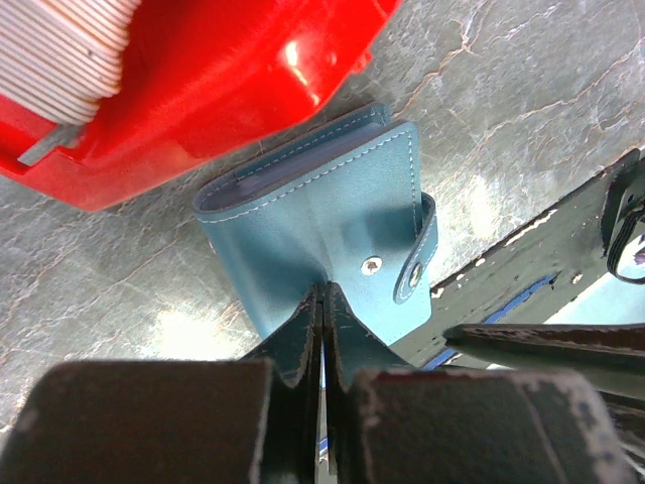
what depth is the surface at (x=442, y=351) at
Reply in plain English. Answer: The camera sees the surface at (x=442, y=351) at a depth of 25.3 cm.
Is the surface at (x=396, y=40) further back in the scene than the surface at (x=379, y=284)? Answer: no
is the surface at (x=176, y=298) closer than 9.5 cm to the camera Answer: no
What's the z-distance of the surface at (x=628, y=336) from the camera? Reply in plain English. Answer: The distance between the lens and the surface at (x=628, y=336) is 8.6 cm.
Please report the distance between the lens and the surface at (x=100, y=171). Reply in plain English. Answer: The estimated depth of the surface at (x=100, y=171) from the camera is 6.5 cm.
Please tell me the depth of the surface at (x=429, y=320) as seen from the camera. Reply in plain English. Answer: From where the picture was taken, the surface at (x=429, y=320) is about 22.8 cm away.
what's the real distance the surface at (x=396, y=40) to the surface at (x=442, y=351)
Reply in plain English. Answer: Measured point to point, the surface at (x=396, y=40) and the surface at (x=442, y=351) are 19.0 cm apart.
